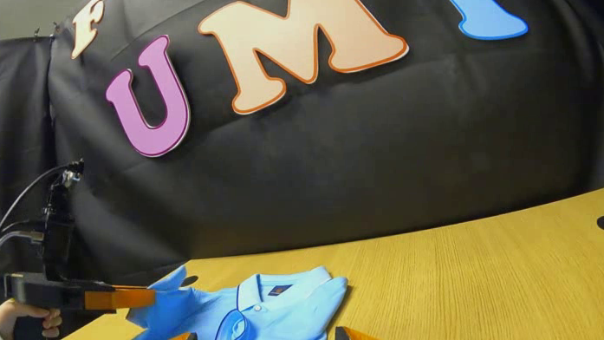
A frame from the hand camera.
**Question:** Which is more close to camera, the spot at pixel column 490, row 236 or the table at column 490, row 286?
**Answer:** table at column 490, row 286

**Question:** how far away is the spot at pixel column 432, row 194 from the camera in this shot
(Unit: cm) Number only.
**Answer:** 47.8

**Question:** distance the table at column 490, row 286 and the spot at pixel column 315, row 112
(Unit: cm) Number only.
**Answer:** 42.5

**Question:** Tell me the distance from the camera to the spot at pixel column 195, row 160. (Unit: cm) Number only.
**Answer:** 59.7

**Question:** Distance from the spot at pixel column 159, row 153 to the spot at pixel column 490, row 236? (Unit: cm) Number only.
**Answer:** 72.4

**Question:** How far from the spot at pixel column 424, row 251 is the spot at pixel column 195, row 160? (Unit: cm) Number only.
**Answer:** 51.2

